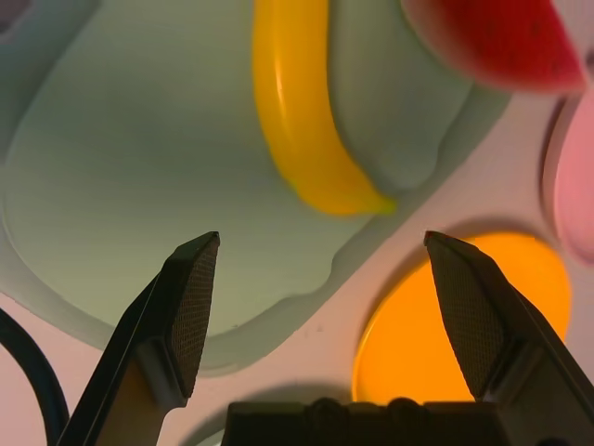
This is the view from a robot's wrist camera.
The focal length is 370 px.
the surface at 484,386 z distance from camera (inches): 3
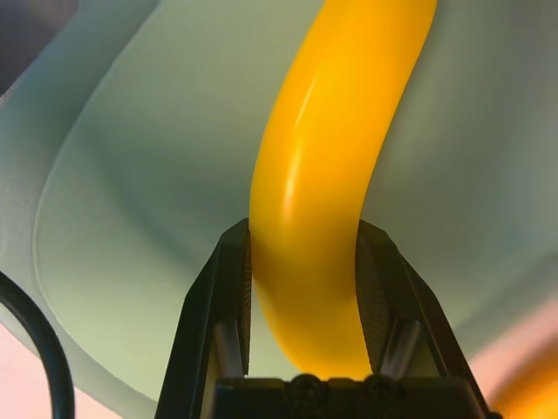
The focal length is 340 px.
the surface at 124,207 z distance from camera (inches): 6
